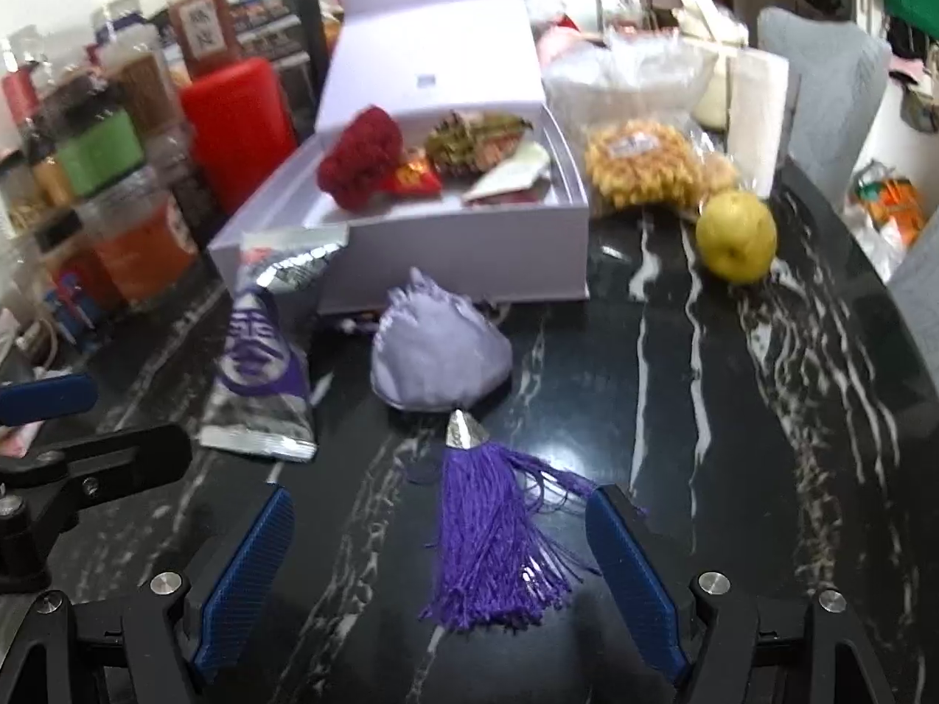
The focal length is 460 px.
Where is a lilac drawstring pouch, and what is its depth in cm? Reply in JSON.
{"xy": [439, 350], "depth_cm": 19.4}
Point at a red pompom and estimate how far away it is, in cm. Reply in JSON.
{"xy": [361, 155], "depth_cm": 30.6}
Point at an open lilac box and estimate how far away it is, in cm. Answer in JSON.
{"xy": [465, 273], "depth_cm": 24.1}
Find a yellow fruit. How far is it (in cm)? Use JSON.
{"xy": [736, 233], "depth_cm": 20.4}
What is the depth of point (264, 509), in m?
0.099
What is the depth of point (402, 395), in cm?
19.4
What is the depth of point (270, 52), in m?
0.389
